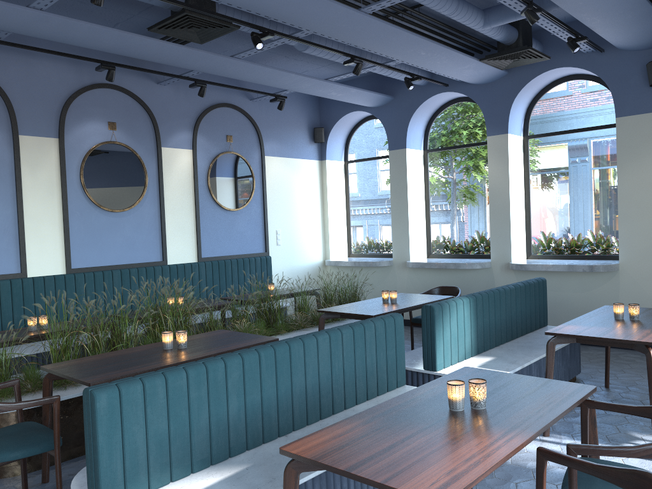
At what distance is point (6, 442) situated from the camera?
10.0 ft

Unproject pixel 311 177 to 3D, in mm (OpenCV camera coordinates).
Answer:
(-239, -1110, 9416)

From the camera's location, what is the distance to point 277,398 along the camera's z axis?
3024 millimetres

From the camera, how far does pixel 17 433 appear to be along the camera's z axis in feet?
10.4

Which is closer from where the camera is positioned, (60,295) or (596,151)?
(60,295)

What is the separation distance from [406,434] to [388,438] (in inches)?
3.1

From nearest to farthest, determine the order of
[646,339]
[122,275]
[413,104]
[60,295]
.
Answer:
[646,339], [60,295], [122,275], [413,104]

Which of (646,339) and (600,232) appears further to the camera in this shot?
(600,232)

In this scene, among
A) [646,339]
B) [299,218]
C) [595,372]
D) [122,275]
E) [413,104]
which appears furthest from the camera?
[299,218]

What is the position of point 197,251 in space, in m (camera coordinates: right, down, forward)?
(-1.76, 0.10, 7.72)

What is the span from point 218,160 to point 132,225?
5.30 ft

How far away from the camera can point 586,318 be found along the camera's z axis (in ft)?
14.8

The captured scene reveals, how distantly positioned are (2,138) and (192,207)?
243 centimetres

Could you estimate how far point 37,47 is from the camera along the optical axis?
18.6 feet

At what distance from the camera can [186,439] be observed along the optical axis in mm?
2595

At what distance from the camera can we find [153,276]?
281 inches

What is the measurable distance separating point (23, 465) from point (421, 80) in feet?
19.6

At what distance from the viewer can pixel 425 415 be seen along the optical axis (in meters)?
2.41

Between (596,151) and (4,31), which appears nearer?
(4,31)

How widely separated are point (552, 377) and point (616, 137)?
372 centimetres

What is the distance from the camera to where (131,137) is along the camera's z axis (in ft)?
23.0

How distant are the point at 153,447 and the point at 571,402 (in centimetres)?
185

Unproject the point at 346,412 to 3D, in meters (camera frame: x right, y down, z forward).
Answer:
(0.12, 1.01, 3.39)
